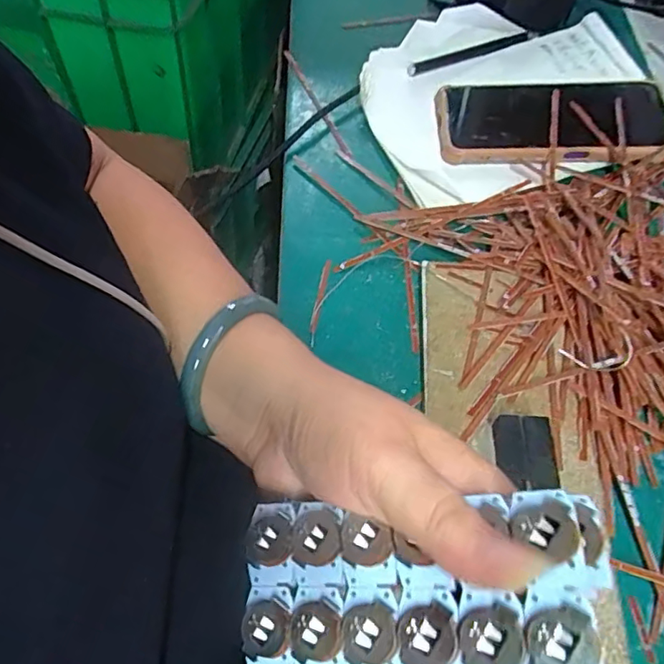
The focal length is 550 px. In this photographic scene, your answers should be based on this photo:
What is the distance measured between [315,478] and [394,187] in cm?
29.0

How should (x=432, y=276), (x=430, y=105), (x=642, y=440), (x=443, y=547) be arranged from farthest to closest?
1. (x=430, y=105)
2. (x=432, y=276)
3. (x=642, y=440)
4. (x=443, y=547)

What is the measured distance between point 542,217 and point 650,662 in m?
0.261

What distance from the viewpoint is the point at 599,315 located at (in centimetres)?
35.1

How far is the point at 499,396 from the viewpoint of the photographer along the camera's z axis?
0.328m

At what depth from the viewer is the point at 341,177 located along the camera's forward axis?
44.5cm

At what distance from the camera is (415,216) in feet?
1.342

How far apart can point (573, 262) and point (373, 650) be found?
280 mm

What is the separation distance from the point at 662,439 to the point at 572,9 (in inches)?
15.58

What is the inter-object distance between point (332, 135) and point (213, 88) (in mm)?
481

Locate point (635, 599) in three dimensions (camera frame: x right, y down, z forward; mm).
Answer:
(148, 134, 284)

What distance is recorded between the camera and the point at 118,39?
2.268ft

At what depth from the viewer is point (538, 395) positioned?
330mm

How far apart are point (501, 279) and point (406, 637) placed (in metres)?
0.260

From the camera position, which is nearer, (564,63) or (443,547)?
(443,547)

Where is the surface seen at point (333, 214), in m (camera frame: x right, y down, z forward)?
(-0.002, -0.085, 0.421)

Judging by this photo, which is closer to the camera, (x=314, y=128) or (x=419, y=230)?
(x=419, y=230)

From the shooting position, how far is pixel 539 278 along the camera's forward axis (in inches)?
14.75

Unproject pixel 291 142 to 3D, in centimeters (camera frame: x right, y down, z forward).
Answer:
(-3.5, -14.9, 45.5)

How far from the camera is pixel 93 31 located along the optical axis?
2.263 ft

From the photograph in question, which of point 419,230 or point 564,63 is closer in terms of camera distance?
point 419,230

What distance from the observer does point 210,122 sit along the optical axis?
34.14 inches

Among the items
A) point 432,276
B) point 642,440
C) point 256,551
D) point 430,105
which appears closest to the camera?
point 256,551
